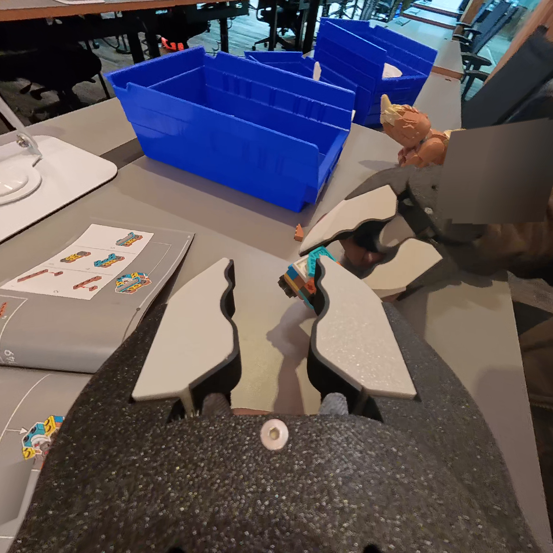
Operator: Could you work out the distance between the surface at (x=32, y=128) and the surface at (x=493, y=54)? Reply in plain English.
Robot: The actual distance between the surface at (x=32, y=128) and the surface at (x=493, y=54) is close to 6013 mm.
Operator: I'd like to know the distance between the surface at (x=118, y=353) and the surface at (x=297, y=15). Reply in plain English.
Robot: The Euclidean distance from the surface at (x=118, y=353) to the surface at (x=297, y=15) measures 4963 mm.
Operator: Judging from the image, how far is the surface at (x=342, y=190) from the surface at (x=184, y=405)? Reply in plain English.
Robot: The surface at (x=184, y=405) lies at a distance from the surface at (x=342, y=190) of about 397 mm.
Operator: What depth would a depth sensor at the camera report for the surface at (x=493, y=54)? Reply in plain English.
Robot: Looking through the camera, the surface at (x=493, y=54) is about 3665 mm away.
